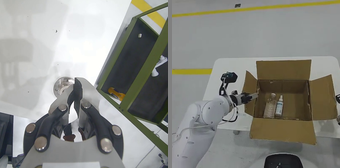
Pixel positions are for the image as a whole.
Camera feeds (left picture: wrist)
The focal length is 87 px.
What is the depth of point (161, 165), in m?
1.868
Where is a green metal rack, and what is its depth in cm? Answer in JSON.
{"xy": [146, 70], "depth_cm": 41.3}
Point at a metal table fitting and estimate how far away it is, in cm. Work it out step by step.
Position in the image: (64, 86)
Opposite edges: (53, 92), (70, 77)
Size in the image = √((70 − 53)² + (92 − 77)²) = 23 px
Actual size ≈ 4.8 cm
Depth = focal length × actual size ÷ size in the image = 87 × 4.8 ÷ 23 = 18.2 cm
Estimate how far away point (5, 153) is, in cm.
55.9
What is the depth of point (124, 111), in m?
0.453
